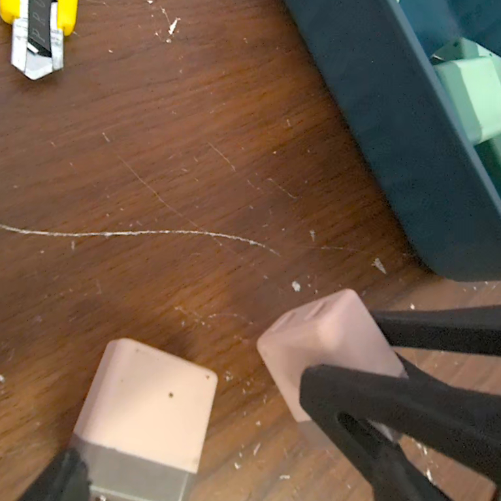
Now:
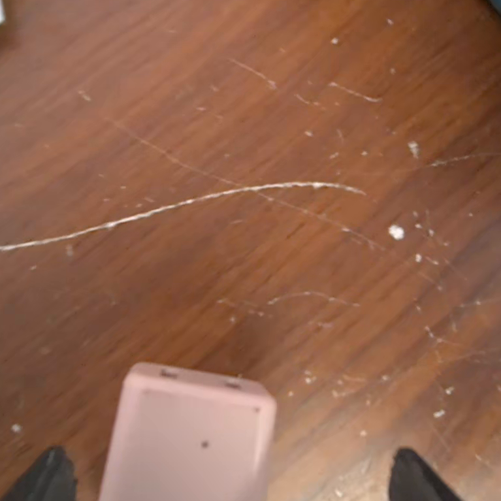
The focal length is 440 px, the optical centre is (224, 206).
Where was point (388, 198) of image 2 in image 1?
[294, 263]
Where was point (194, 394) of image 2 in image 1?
[170, 357]
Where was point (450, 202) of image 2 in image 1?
[328, 275]
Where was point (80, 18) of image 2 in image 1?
[112, 82]
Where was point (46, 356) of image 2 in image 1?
[37, 324]
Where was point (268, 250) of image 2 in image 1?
[213, 280]
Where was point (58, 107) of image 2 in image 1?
[84, 138]
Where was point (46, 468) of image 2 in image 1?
on the gripper
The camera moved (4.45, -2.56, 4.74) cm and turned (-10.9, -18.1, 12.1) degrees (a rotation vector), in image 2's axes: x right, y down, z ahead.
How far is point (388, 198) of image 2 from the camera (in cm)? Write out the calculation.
Match in image 1: (294, 263)
Lens distortion: small
With the camera's turn undone = (294, 263) rotated by (10.9, 18.1, -12.1) degrees = (451, 147)
Shift in x = 451 - 388 = 63 px
Pixels from centre = 451 - 224 = 227 px
Depth = (focal length * move right - pixels from centre * move ahead) / shift = (440 * 4.45 - 227 * 4.74) / 63 = (1958 - 1075.98) / 63 = 882.02 / 63 = 14.0 cm
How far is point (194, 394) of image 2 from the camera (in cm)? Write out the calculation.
Match in image 1: (170, 357)
Lens distortion: small, but non-square pixels can throw off triangulation
Estimated depth ≈ 10.7 cm
